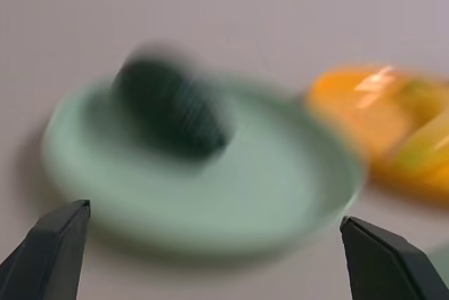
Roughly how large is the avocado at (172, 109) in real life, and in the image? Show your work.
Actual size ≈ 7.8 cm
Edge pixels: (135, 57), (207, 158)
Size in pixels = √((207 - 135)² + (158 - 57)²) = 124 px
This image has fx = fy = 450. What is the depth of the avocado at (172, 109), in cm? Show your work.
Depth = focal length · actual size / size in pixels = 450 · 7.8 / 124 = 28.3 cm
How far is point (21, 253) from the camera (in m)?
0.094
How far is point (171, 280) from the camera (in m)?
0.213
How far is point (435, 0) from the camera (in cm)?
64.7
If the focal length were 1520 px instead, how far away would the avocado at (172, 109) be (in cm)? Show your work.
Depth = focal length · actual size / size in pixels = 1520 · 7.8 / 124 = 95.6 cm
